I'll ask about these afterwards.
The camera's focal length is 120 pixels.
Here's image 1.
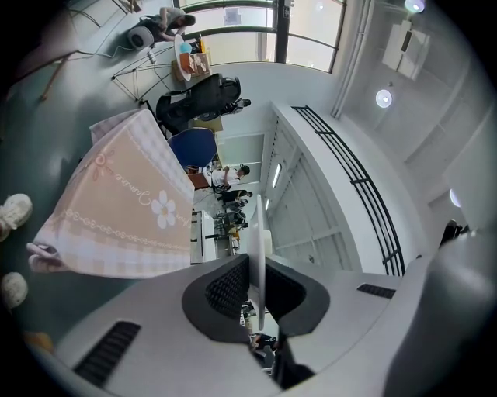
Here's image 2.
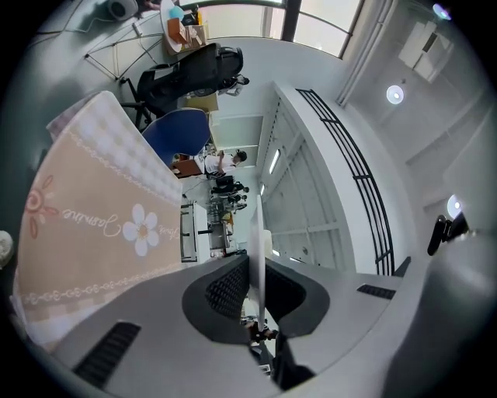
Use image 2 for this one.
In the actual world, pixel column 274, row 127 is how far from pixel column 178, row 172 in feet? 11.3 feet
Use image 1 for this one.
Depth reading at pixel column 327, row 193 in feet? 5.3 feet
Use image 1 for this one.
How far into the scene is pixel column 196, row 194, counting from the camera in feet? 10.5 feet
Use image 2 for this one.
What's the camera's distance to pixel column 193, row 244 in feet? 3.9 feet
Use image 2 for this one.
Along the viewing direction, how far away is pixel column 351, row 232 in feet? 4.0 feet
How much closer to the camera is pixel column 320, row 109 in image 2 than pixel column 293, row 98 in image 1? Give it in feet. 2.1 feet
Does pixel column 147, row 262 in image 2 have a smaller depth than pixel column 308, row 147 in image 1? yes
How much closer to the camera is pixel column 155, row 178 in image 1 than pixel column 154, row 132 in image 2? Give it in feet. 0.9 feet
